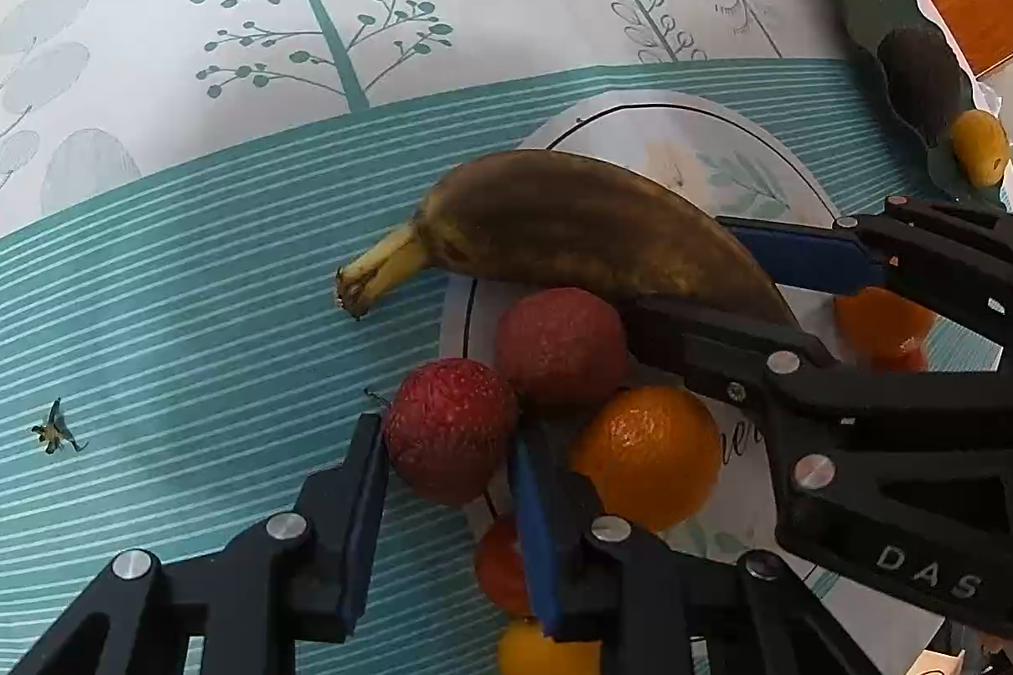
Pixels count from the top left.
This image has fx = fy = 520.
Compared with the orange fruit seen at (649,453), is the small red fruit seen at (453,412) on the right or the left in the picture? left
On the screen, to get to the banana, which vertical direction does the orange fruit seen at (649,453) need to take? up
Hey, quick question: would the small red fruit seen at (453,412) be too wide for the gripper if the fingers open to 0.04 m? no
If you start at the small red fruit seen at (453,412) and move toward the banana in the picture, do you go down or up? up
